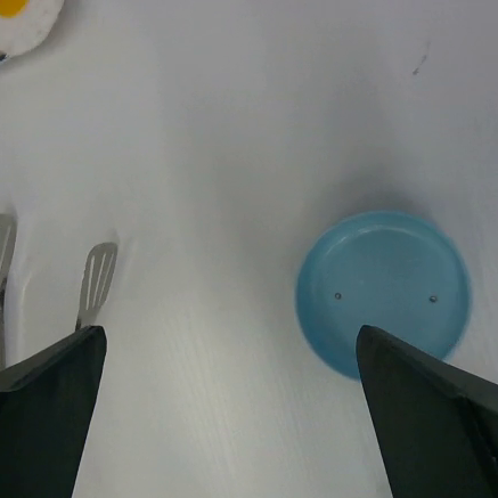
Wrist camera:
Operator: If you faced the camera, which of your ears, right or left, would be farther from the fried egg @ (10, 25)?
Robot: left
Operator: From the camera's view, is it false that the fried egg @ (10, 25) is to the right of the gripper?
Robot: yes
